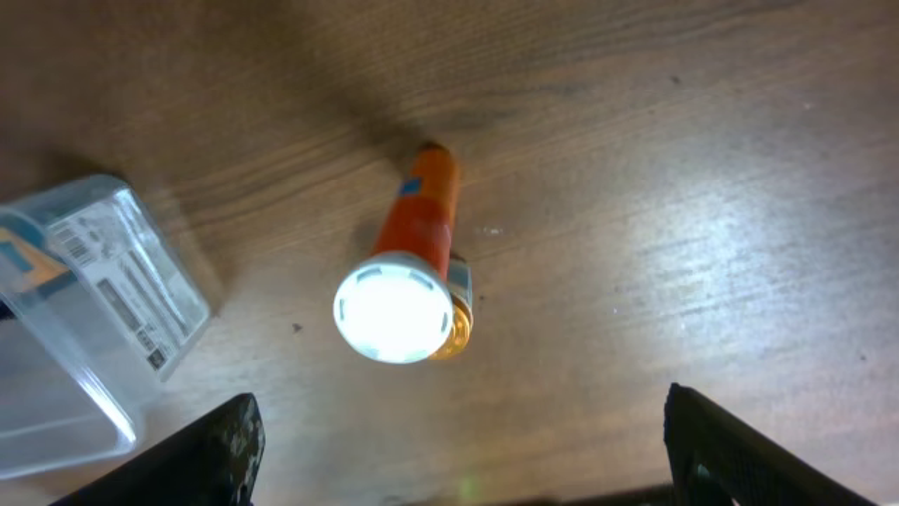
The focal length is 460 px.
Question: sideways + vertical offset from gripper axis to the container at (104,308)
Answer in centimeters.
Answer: 16.6 centimeters left, then 4.5 centimeters down

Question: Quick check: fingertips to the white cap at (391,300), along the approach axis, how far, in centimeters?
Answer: 3.7 centimeters

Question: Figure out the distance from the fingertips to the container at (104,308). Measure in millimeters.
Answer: 207 millimeters

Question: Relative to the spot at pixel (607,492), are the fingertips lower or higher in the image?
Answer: higher

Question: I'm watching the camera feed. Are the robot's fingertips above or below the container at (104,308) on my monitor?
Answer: below

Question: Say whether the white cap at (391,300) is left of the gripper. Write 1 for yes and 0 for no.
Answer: 1

